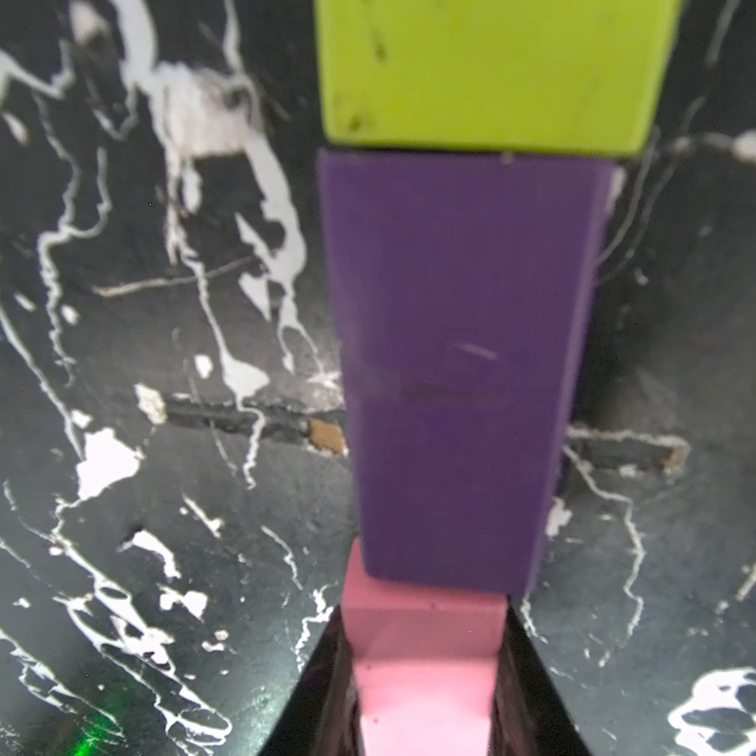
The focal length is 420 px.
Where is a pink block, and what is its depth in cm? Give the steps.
Location: (423, 636)
Edges: (351, 647), (496, 666)
Span in the image = √((496 - 351)² + (666 - 647)²) = 146 px
Actual span ≈ 2.7 cm
Depth = focal length × actual span / span in the image = 420 × 2.7 / 146 = 7.8 cm
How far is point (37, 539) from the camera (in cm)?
10.2
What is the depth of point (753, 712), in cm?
10.1
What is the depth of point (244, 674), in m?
0.121
